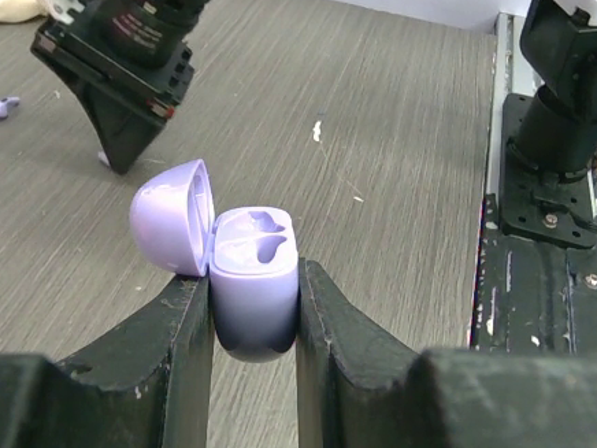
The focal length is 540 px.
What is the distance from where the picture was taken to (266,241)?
0.123 meters

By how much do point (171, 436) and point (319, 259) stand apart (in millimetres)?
313

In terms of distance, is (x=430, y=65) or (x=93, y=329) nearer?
(x=93, y=329)

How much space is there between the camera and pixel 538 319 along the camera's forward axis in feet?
1.205

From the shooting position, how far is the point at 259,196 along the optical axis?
1.385ft

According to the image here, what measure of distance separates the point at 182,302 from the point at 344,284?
27.2 cm

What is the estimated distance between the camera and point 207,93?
1.679ft

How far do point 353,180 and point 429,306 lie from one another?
0.129m

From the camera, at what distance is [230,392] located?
30.8cm

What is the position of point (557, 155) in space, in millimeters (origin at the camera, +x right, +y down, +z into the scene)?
(208, -55, 443)

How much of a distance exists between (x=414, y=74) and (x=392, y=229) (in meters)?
0.237

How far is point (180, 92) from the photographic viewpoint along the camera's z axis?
0.362 meters

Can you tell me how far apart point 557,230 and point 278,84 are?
0.936 feet

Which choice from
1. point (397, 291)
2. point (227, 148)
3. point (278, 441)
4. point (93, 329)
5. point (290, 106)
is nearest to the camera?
point (278, 441)

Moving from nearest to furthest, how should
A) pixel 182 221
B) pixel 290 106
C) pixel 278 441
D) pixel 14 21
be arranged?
1. pixel 182 221
2. pixel 278 441
3. pixel 290 106
4. pixel 14 21

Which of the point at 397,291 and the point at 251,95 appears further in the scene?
the point at 251,95

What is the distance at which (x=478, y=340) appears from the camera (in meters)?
0.351

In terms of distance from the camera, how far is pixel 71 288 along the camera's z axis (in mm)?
343

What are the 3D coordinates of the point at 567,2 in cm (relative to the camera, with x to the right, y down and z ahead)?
(18.2, -15.0, 36.9)

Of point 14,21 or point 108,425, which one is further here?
point 14,21

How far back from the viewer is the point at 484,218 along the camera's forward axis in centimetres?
43.3

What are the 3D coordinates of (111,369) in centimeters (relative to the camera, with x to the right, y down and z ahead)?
(-2.5, 2.0, 7.1)

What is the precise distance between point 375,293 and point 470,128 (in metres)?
0.230
